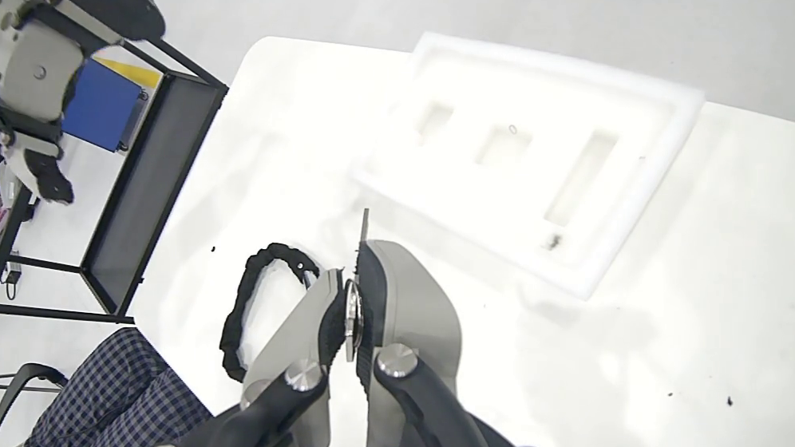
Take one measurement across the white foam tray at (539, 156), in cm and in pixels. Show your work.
Physical size ≈ 21.1 cm
Opposite edges: (473, 242), (569, 57)
Size in the image = √((569 − 473)² + (242 − 57)²) = 208 px
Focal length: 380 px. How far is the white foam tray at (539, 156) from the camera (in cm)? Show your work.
Depth = focal length × physical size ÷ size in the image = 380 × 21.1 ÷ 208 = 38.5 cm
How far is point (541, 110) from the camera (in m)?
0.388
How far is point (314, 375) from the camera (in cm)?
8.5
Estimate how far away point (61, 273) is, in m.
2.219
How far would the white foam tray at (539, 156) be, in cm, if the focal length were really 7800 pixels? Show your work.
Depth = focal length × physical size ÷ size in the image = 7800 × 21.1 ÷ 208 = 791.2 cm
